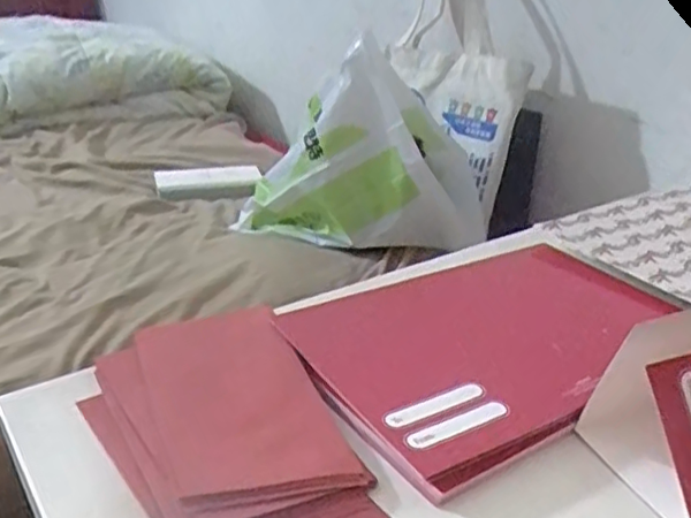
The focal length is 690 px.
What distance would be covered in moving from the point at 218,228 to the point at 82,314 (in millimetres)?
265

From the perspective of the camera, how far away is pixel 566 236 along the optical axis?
56.9 centimetres

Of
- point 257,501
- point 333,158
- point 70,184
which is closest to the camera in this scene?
point 257,501

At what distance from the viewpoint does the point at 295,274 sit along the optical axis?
819 mm

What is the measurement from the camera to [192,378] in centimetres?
40.6

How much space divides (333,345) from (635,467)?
0.22 meters

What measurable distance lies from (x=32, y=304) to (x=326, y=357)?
0.42 m

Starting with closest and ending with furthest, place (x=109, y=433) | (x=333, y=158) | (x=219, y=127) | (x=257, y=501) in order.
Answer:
(x=257, y=501), (x=109, y=433), (x=333, y=158), (x=219, y=127)

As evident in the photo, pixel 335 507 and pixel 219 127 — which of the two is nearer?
pixel 335 507

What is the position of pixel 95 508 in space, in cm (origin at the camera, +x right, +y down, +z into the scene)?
(-11.9, 11.8, 32.5)

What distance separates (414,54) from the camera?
3.292 feet

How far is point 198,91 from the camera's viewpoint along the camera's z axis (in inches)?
58.55

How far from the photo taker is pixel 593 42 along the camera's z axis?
0.89 m

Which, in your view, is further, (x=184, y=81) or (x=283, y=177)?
(x=184, y=81)

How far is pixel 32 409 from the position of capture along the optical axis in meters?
0.40

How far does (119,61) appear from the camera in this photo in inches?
52.09

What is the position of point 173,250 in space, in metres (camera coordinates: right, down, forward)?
(-0.221, -0.011, 0.883)

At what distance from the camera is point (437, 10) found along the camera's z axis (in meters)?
1.03

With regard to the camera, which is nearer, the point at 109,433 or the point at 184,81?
the point at 109,433

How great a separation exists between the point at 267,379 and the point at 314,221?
19.78 inches

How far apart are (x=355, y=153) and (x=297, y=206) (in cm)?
11.7

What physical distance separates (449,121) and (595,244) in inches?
16.30

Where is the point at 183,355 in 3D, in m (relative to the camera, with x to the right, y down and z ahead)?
(-0.101, 0.060, 0.429)
